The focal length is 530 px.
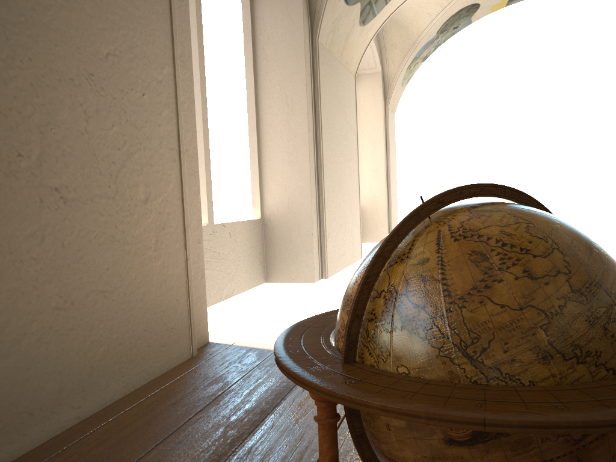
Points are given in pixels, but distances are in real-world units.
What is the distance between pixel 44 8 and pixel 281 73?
595 cm

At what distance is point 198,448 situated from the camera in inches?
123

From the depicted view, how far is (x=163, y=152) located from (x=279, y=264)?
4.91 metres

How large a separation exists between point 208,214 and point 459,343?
6.49 m

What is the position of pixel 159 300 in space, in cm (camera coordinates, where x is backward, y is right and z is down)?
(-452, -126, 50)

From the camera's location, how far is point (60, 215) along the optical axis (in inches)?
136

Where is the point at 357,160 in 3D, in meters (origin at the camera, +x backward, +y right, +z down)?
(-12.21, 1.12, -1.86)

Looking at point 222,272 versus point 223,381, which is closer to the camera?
point 223,381

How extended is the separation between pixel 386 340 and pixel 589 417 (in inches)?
19.0

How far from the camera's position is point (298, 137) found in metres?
9.04

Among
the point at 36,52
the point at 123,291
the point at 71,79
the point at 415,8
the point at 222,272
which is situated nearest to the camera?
the point at 36,52

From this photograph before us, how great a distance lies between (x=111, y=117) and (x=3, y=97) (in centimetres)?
96

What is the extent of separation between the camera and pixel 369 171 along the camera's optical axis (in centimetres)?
1664

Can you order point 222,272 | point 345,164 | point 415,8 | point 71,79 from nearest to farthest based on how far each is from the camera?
1. point 71,79
2. point 222,272
3. point 345,164
4. point 415,8

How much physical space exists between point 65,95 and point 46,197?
2.33ft

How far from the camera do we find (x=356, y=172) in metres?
12.1

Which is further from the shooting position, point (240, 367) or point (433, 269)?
point (240, 367)

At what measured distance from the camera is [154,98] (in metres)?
4.51

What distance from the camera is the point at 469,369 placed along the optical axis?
1221mm

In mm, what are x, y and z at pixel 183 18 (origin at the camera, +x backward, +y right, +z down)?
(-5149, -1205, -2156)

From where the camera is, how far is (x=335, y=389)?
1.22 m

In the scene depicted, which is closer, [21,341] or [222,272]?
[21,341]

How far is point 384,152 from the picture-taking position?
16541mm
